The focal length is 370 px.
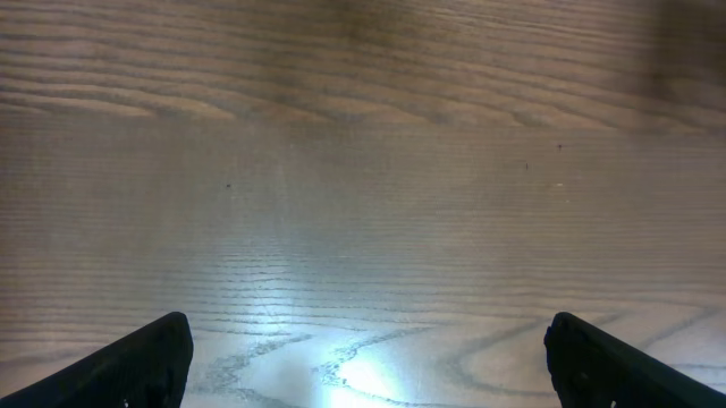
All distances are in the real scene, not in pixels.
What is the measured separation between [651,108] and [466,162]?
19.7 cm

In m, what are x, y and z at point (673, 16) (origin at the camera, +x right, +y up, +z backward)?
(0.295, 0.181, -0.351)

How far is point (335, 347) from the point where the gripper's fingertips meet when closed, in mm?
244

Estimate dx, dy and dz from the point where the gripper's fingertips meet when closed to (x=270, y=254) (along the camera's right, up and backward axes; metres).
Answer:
(-0.079, -0.008, -0.213)

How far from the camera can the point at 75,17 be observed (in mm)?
277

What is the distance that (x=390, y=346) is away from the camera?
1.076 feet

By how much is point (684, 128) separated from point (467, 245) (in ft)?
0.82

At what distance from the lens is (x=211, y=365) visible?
0.31 metres

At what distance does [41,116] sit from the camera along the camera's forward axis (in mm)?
277

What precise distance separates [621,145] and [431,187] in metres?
0.19

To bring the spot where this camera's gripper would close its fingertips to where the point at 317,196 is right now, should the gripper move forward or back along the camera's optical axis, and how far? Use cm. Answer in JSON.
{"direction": "forward", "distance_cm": 21.6}

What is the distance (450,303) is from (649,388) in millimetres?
281

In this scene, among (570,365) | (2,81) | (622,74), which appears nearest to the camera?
(570,365)

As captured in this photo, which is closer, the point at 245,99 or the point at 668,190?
the point at 245,99

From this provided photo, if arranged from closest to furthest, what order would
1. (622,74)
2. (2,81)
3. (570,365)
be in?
(570,365)
(2,81)
(622,74)

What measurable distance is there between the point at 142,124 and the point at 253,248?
0.13 m

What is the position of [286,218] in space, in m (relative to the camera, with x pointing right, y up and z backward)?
(-0.067, -0.011, -0.308)

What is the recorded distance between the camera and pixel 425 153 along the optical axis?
322mm

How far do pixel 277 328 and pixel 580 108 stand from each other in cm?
33.9

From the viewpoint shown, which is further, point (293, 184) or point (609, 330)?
point (609, 330)

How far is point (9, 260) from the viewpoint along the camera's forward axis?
27.9cm

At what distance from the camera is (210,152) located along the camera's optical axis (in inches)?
11.67

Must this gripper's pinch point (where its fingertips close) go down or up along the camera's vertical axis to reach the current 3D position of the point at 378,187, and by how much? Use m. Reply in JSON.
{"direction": "up", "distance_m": 0.049}

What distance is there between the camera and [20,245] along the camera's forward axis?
28.0 cm

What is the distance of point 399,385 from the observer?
1.087ft

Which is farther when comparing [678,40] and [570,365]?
[678,40]

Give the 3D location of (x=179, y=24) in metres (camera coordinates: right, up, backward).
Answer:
(-0.147, 0.142, -0.287)
